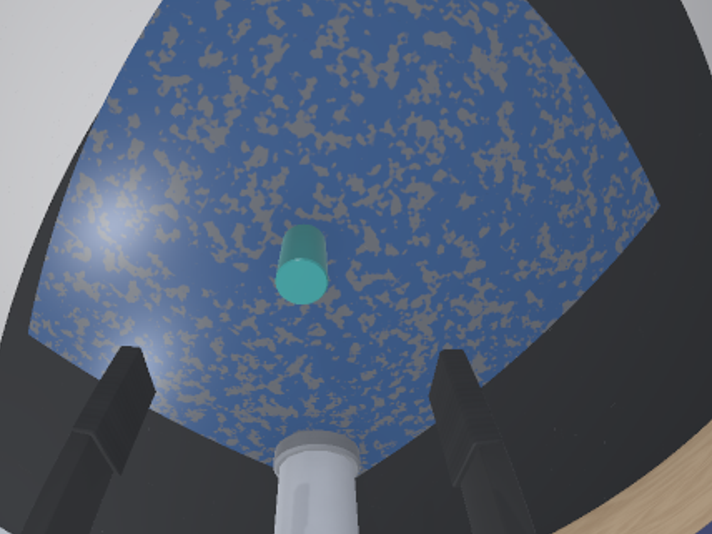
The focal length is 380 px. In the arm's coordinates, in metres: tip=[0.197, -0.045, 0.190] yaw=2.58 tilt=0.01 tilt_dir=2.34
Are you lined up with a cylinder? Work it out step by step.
Cylinder: pixel (303, 265)
Going straight down, the gripper lands at: (300, 221)
Gap right in the image: about 0.004 m
Gap up in the image: about -0.006 m
Image right, in the arm's axes = (cos(yaw), sin(yaw)) = (cos(2.58), sin(2.58)) = (-0.846, 0.533)
Image up, in the arm's axes = (-sin(yaw), cos(yaw)) = (-0.533, -0.846)
Move = gap right * image right + gap up * image up = 0.004 * (-0.846, 0.533) + (-0.006) * (-0.533, -0.846) = (0.000, 0.007) m
Goal = tip + move = (0.197, -0.045) + (0.000, 0.007) = (0.197, -0.038) m
Length of the move = sqrt(0.000^2 + 0.007^2) = 0.007 m
Lined up (within 0.02 m)? 0.007 < 0.02, so yes
